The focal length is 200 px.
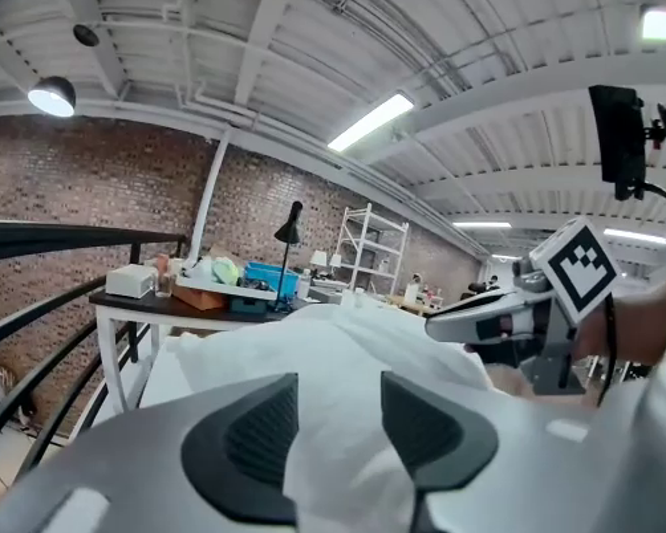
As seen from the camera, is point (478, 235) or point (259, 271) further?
point (478, 235)

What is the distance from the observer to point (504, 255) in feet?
16.115

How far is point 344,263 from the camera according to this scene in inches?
137.83

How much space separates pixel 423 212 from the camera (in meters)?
4.229

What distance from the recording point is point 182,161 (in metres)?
2.152

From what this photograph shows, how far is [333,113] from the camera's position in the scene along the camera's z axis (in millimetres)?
2322

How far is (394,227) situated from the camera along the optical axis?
10.666ft

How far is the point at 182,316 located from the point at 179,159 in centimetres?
268.4

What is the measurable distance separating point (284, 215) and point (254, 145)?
113.6 cm

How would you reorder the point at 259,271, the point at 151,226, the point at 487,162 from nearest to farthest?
the point at 259,271 < the point at 151,226 < the point at 487,162

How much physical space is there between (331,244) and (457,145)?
2.443 meters

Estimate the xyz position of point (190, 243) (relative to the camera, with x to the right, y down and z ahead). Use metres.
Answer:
(-1.887, -0.324, 2.340)

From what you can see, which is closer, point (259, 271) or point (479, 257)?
point (259, 271)

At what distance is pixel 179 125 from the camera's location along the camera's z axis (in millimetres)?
2018

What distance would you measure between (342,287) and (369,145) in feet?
6.956

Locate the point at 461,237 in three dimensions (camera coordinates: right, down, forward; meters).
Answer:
(3.645, -0.843, 5.159)

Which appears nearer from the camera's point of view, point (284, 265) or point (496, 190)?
point (284, 265)

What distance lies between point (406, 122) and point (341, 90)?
0.983m

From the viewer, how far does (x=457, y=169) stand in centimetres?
284.5

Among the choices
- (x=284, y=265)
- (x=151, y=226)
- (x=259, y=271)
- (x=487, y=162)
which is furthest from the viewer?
(x=487, y=162)

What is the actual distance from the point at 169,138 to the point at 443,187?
4438 millimetres

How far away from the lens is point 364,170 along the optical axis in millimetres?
3094

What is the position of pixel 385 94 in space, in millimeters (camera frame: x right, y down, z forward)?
(577, -1927, 1829)
